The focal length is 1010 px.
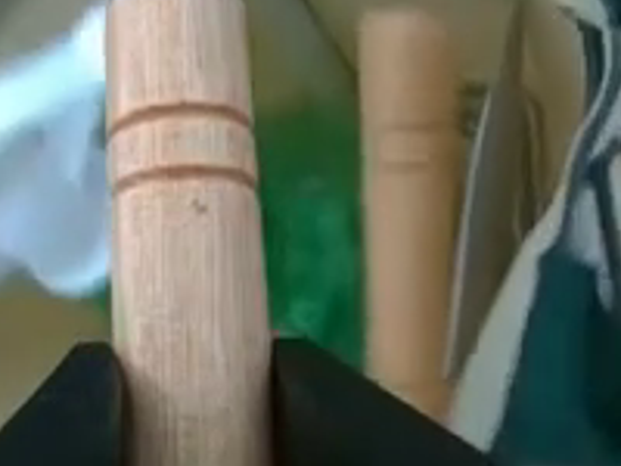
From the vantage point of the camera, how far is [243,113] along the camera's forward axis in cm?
11.3

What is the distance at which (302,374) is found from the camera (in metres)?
0.097

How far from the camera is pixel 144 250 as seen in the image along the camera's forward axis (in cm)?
10.4

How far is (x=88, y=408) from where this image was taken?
8.6 centimetres

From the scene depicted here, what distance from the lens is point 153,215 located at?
10.5 cm

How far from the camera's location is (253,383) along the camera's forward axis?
0.102 metres

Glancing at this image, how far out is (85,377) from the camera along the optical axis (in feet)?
0.303
